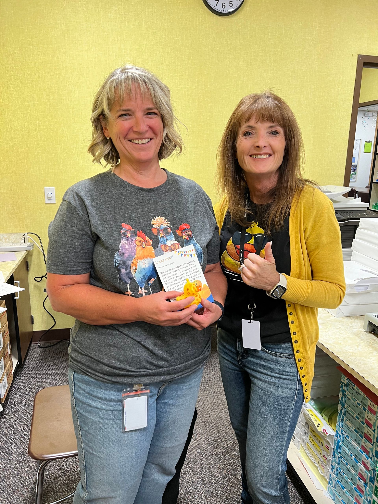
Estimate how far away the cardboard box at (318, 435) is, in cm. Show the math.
Edges: (301, 419), (332, 453)
True size ≈ 20.0 cm
Size in the image = √((332 − 301)² + (453 − 419)²) = 46 px
Focal length ≈ 360 px
Distance = focal length × true size / size in the image = 360 × 20.0 / 46 = 156.5 cm
